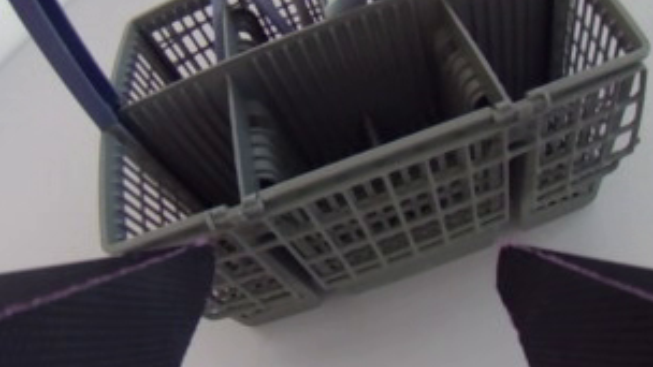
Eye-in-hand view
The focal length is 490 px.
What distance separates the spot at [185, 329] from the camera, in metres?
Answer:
around 0.101 metres
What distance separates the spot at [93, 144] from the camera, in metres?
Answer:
around 0.394 metres
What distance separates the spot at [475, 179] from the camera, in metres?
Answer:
around 0.180 metres
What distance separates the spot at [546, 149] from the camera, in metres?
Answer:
around 0.183 metres
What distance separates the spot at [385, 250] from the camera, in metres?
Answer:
around 0.204 metres
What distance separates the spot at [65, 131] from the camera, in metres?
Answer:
around 0.419 metres
